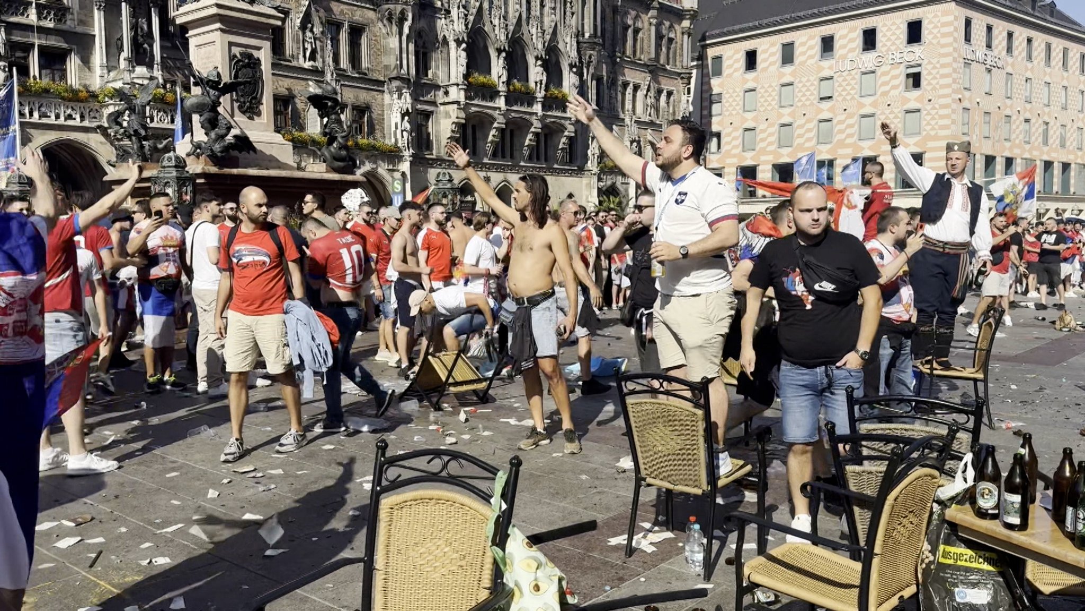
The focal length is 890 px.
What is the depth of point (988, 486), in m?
3.449
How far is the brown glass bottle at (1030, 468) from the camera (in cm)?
357.0
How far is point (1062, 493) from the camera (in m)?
3.537
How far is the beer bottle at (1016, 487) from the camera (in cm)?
335.0
